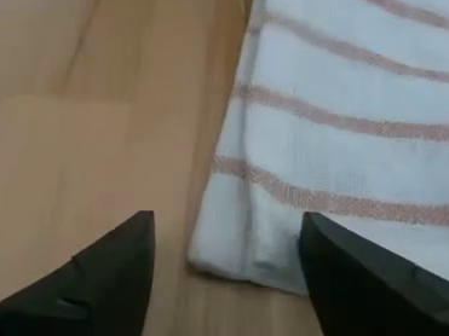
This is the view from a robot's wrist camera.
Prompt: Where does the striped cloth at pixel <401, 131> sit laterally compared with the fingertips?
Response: Right: 6.3 cm

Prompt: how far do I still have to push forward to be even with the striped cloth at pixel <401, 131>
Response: Approximately 3.8 cm

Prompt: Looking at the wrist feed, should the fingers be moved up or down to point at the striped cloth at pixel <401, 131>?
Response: Up

